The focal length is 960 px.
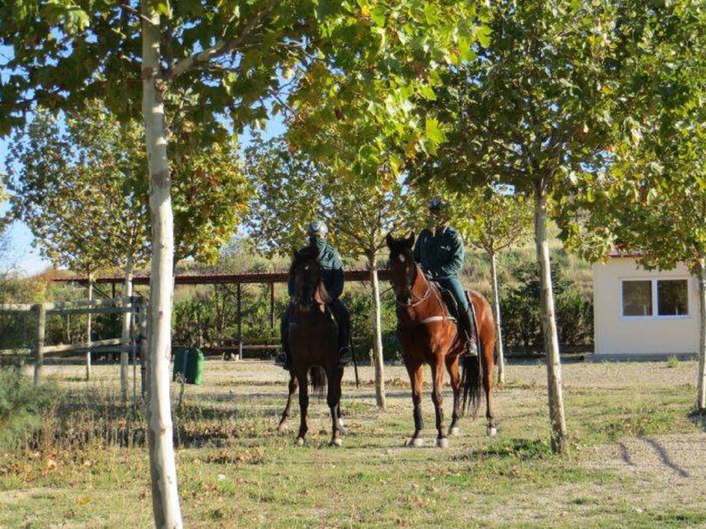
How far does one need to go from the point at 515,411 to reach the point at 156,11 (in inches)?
439

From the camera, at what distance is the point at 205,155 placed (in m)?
15.1

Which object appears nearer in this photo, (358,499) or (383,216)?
(358,499)

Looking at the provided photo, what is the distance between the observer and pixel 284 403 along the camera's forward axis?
57.6ft

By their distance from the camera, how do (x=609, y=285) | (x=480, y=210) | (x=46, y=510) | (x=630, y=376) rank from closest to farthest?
(x=46, y=510) < (x=480, y=210) < (x=630, y=376) < (x=609, y=285)

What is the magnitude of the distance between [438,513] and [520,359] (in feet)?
80.2

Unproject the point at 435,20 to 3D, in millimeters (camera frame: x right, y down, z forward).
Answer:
(509, -1515, 5944)

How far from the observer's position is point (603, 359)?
29.8 metres

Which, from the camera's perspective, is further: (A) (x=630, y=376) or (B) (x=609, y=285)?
(B) (x=609, y=285)

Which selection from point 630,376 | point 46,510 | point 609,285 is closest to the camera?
point 46,510

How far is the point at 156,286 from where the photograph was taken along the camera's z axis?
5.85m

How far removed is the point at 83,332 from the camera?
1311 inches

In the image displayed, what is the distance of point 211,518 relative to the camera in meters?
7.87

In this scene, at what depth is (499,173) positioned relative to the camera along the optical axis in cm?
1107

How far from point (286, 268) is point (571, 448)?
133 feet

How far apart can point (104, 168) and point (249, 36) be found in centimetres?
1411

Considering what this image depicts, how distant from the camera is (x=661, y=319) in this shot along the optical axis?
30.6m

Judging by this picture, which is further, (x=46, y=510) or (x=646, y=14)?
(x=646, y=14)

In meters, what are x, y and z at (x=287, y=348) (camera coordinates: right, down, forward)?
(-0.88, 1.13, 12.89)

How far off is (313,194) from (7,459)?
7571mm

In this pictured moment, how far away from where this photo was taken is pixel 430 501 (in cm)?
838

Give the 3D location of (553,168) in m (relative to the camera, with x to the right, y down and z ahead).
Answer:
(2.24, -1.07, 10.73)

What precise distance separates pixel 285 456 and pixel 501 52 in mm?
5170
